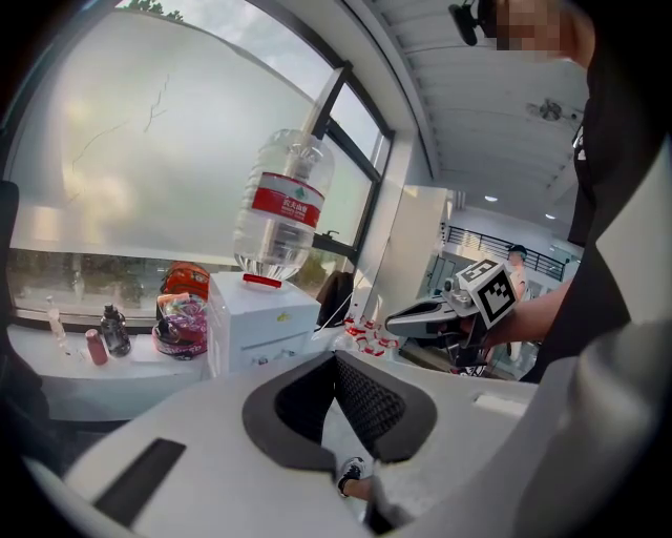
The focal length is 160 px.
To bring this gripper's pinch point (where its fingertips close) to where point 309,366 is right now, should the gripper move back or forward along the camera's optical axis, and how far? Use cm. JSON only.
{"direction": "back", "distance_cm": 2.7}

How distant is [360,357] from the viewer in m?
0.09

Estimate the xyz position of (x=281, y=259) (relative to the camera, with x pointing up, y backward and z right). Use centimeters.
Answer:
(2.8, -42.0, -14.4)

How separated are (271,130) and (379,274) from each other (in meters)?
1.43

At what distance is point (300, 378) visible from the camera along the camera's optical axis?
0.230 ft

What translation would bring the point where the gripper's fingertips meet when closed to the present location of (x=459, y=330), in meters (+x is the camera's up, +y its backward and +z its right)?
(-0.033, -0.072, 0.168)

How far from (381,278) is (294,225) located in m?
1.24

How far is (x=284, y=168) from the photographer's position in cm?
35.6

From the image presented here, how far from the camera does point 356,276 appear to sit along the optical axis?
1670 mm

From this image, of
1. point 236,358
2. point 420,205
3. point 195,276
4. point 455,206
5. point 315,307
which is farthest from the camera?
point 455,206

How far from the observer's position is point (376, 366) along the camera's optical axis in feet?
0.26

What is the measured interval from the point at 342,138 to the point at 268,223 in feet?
3.74

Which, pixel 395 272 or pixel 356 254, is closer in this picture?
pixel 395 272

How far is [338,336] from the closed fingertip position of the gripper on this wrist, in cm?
117.9

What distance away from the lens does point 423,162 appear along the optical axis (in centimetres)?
173.0

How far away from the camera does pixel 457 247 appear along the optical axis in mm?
5629

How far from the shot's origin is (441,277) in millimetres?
1882

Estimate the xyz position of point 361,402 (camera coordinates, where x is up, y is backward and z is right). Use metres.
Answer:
(-0.072, -0.070, 0.015)

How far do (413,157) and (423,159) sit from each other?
499 millimetres

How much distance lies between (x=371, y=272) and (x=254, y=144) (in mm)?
1401

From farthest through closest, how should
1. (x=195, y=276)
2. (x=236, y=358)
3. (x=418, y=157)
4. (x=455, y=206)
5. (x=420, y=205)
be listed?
(x=455, y=206) → (x=418, y=157) → (x=420, y=205) → (x=195, y=276) → (x=236, y=358)

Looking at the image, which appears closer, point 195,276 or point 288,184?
point 288,184

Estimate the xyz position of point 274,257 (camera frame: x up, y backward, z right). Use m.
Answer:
(0.031, -0.407, -0.160)

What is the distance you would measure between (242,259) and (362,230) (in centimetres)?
137.2

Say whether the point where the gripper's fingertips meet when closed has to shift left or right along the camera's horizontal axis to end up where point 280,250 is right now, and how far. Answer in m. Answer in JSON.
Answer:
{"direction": "left", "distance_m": 0.151}

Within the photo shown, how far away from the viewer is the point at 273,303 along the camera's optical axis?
1.341 ft

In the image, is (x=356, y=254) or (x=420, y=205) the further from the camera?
(x=356, y=254)
